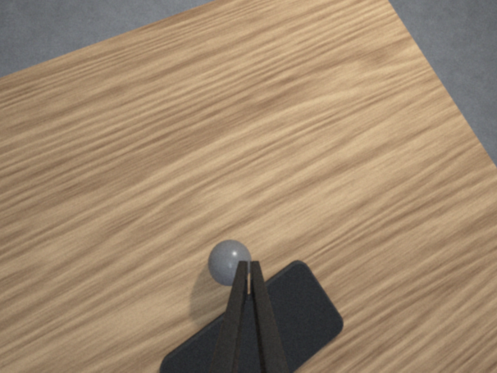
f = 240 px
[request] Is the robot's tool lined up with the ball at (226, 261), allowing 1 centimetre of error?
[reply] nope
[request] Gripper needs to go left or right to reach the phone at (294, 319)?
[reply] right
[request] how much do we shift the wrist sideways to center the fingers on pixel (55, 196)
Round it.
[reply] left 17 centimetres
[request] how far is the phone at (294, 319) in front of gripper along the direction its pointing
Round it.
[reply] ~4 centimetres
